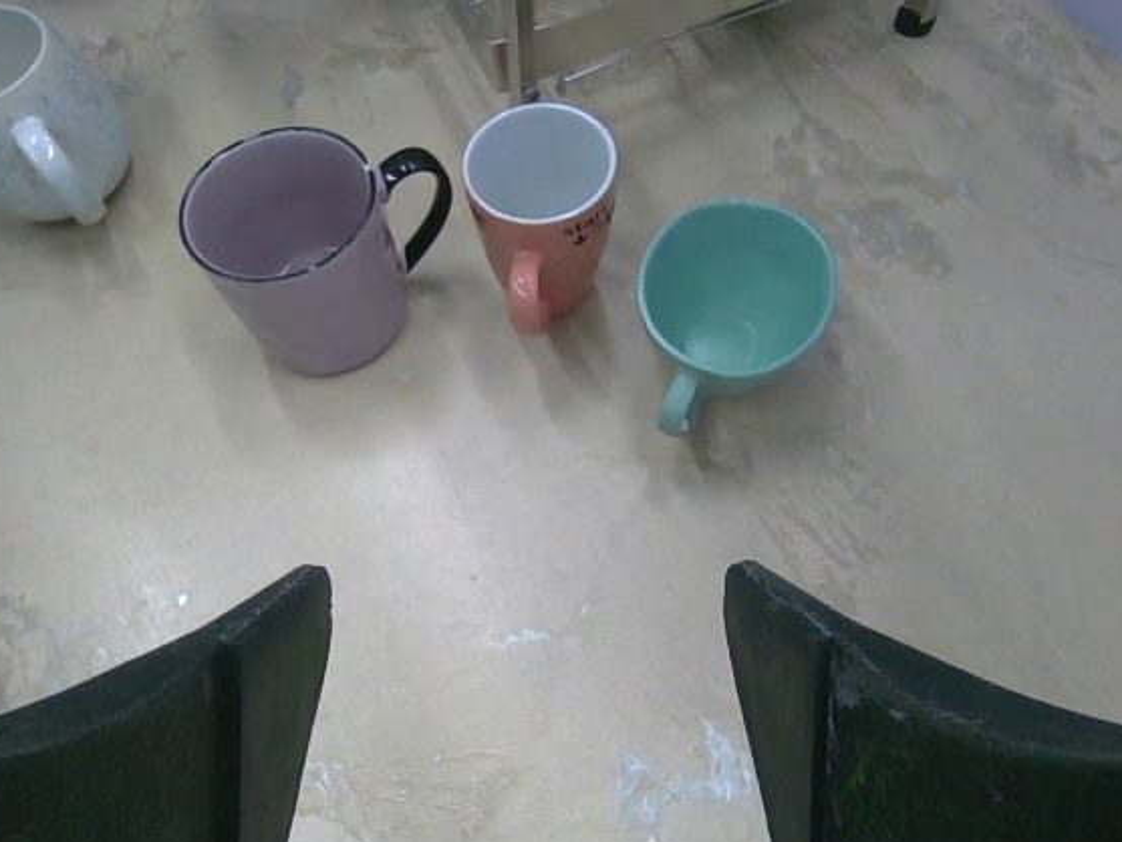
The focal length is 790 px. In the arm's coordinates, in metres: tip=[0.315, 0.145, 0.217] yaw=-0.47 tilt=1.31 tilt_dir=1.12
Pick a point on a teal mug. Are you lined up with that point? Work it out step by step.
Teal mug: pixel (740, 272)
Where the gripper would land if lowered vertically: (563, 725)
Error right in the picture ≈ 0.091 m
Error up in the picture ≈ 0.210 m
Picture right, in the arm's axes = (cos(yaw), sin(yaw)) = (cos(-0.47), sin(-0.47)) = (0.892, -0.453)
Picture up, in the arm's axes = (-sin(yaw), cos(yaw)) = (0.453, 0.892)
Move = error right × picture right + error up × picture up = 0.091 × (0.892, -0.453) + 0.210 × (0.453, 0.892) = (0.176, 0.146) m
Target = tip + move = (0.315, 0.145) + (0.176, 0.146) = (0.491, 0.291) m
Length of the move = √(0.176² + 0.146²) = 0.229 m
Lined up (within 0.02 m)? 0.229 ≥ 0.02, so no
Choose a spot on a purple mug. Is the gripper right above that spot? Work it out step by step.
Purple mug: pixel (283, 220)
Where the gripper would land if lowered vertically: (563, 725)
Error right in the picture ≈ -0.136 m
Error up in the picture ≈ 0.241 m
Picture right, in the arm's axes = (cos(yaw), sin(yaw)) = (cos(-0.47), sin(-0.47)) = (0.892, -0.453)
Picture up, in the arm's axes = (-sin(yaw), cos(yaw)) = (0.453, 0.892)
Move = error right × picture right + error up × picture up = -0.136 × (0.892, -0.453) + 0.241 × (0.453, 0.892) = (-0.012, 0.277) m
Target = tip + move = (0.315, 0.145) + (-0.012, 0.277) = (0.303, 0.422) m
Length of the move = √((-0.012)² + 0.277²) = 0.277 m
Lined up (within 0.02 m)? 0.277 ≥ 0.02, so no
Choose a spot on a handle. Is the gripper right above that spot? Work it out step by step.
Handle: pixel (37, 142)
Where the gripper would land if lowered vertically: (563, 725)
Error right in the picture ≈ -0.255 m
Error up in the picture ≈ 0.271 m
Picture right, in the arm's axes = (cos(yaw), sin(yaw)) = (cos(-0.47), sin(-0.47)) = (0.892, -0.453)
Picture up, in the arm's axes = (-sin(yaw), cos(yaw)) = (0.453, 0.892)
Move = error right × picture right + error up × picture up = -0.255 × (0.892, -0.453) + 0.271 × (0.453, 0.892) = (-0.105, 0.357) m
Target = tip + move = (0.315, 0.145) + (-0.105, 0.357) = (0.210, 0.502) m
Length of the move = √((-0.105)² + 0.357²) = 0.372 m
Lined up (within 0.02 m)? 0.372 ≥ 0.02, so no
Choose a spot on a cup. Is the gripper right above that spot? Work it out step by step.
Cup: pixel (9, 105)
Where the gripper would land if lowered vertically: (563, 725)
Error right in the picture ≈ -0.269 m
Error up in the picture ≈ 0.289 m
Picture right, in the arm's axes = (cos(yaw), sin(yaw)) = (cos(-0.47), sin(-0.47)) = (0.892, -0.453)
Picture up, in the arm's axes = (-sin(yaw), cos(yaw)) = (0.453, 0.892)
Move = error right × picture right + error up × picture up = -0.269 × (0.892, -0.453) + 0.289 × (0.453, 0.892) = (-0.109, 0.380) m
Target = tip + move = (0.315, 0.145) + (-0.109, 0.380) = (0.206, 0.525) m
Length of the move = √((-0.109)² + 0.380²) = 0.395 m
Lined up (within 0.02 m)? 0.395 ≥ 0.02, so no
